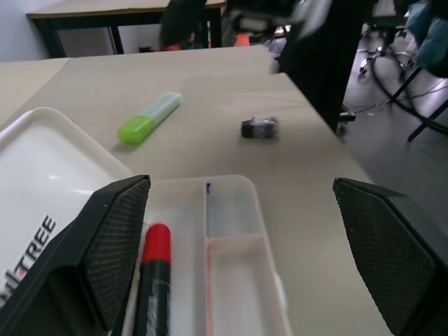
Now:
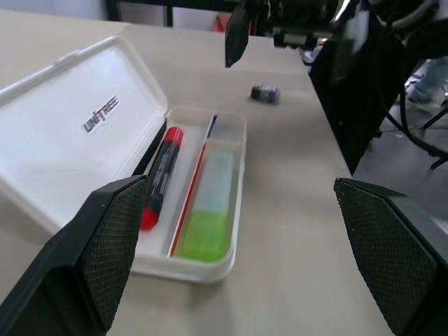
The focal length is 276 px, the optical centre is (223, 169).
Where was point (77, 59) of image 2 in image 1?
out of view
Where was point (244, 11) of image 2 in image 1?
moved
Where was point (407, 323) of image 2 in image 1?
on the gripper
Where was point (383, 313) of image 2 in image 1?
on the gripper
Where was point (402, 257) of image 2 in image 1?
on the gripper
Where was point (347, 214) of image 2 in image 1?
on the gripper
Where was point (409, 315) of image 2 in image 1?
on the gripper
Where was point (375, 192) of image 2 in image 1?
on the gripper
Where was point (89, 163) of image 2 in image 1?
out of view
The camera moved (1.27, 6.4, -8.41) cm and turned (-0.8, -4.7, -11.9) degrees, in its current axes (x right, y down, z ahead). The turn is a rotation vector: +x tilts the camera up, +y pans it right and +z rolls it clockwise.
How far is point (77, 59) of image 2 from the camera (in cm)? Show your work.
Same point in image 1: out of view, so can't triangulate
Depth ≈ 18.9 cm
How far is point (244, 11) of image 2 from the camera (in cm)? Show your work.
Same point in image 1: it moved, so can't triangulate
Depth ≈ 20.9 cm
